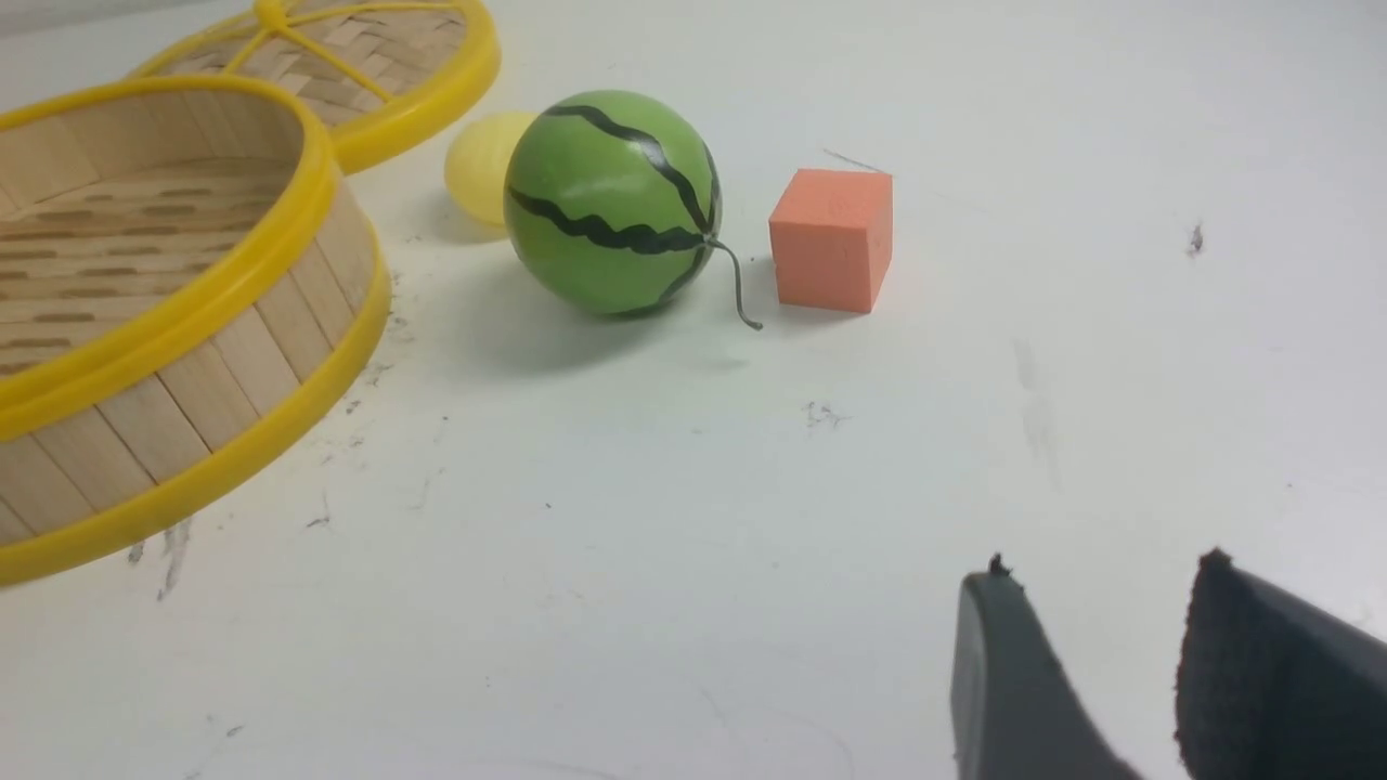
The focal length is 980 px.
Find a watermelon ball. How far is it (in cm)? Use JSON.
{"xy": [613, 193], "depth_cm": 31.7}
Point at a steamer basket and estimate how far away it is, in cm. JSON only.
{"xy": [137, 239], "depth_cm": 40.3}
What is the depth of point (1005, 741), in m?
0.084
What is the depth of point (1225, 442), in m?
0.281
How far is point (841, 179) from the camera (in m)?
0.348
